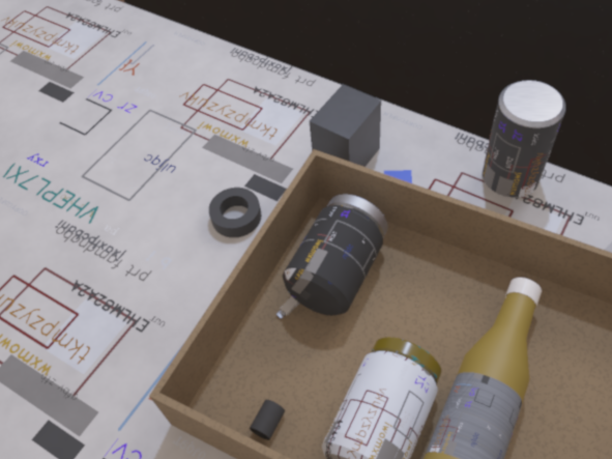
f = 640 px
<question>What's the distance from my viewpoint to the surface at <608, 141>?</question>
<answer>1042 mm</answer>
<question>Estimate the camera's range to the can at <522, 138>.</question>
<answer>636 mm</answer>
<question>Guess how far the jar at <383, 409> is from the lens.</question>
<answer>516 mm</answer>
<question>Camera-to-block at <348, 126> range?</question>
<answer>689 mm</answer>
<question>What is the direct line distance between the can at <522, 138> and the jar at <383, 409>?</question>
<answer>309 mm</answer>
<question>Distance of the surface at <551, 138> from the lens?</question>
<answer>641 mm</answer>
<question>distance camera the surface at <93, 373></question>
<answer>634 mm</answer>
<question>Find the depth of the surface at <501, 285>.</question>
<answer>652 mm</answer>
